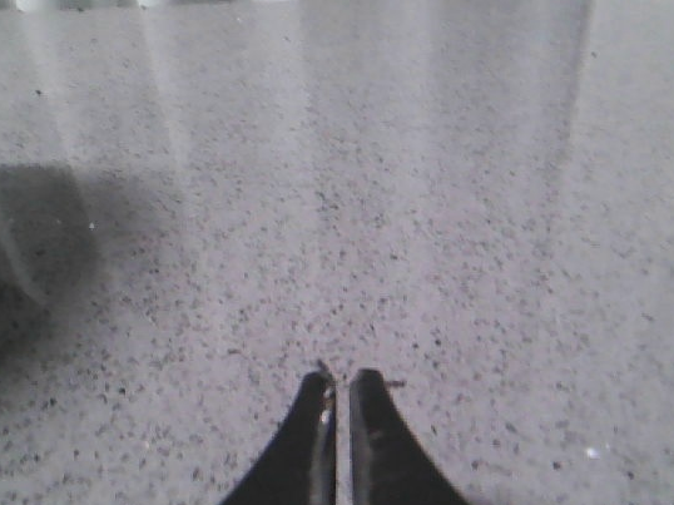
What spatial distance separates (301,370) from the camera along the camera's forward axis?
0.638 feet

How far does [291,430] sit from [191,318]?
0.137 metres

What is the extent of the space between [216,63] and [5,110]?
0.144 meters

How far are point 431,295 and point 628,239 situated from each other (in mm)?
84

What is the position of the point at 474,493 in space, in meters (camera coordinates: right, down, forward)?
(0.034, 0.060, 0.156)

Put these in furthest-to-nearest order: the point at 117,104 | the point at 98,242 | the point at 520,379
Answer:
the point at 117,104, the point at 98,242, the point at 520,379

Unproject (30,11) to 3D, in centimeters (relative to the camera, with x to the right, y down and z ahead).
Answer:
(-30.7, -24.1, 61.8)

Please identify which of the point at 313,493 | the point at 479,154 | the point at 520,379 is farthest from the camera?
the point at 479,154

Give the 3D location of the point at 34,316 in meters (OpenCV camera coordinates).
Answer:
(-0.110, 0.023, 0.225)

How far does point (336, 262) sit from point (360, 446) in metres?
0.156

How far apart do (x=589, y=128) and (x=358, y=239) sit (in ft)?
0.504

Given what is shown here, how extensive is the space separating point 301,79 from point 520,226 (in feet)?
0.703

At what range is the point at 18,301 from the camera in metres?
0.232

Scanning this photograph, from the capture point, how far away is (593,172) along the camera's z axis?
285mm

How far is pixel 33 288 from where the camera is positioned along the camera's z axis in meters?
0.239

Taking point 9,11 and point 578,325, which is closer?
point 578,325

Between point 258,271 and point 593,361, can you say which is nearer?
point 593,361

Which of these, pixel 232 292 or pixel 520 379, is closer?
pixel 520 379

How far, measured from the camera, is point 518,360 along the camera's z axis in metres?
0.192

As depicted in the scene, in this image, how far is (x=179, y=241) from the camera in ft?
0.852

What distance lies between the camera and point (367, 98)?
14.80 inches

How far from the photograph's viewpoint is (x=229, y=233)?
26.2 cm

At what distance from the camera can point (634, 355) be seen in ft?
0.625
